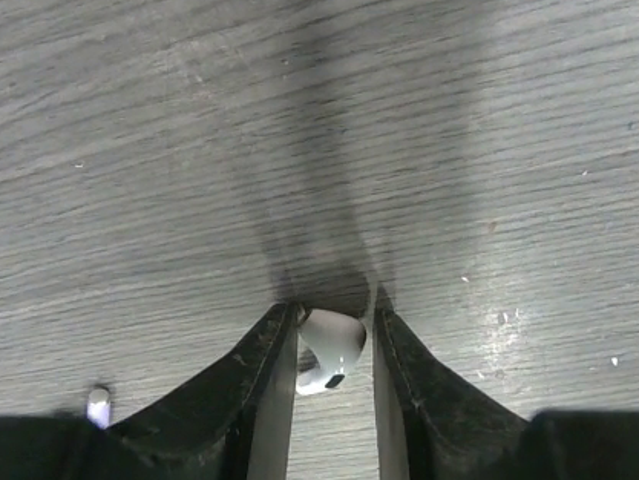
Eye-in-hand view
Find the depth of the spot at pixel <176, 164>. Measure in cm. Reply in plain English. The camera is 12.6 centimeters from the spot at pixel <176, 164>.
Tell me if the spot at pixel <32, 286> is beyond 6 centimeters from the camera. Yes
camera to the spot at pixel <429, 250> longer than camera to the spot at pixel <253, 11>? Yes
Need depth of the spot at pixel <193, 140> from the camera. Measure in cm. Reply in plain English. The camera is 12.2 centimeters from the spot at pixel <193, 140>.
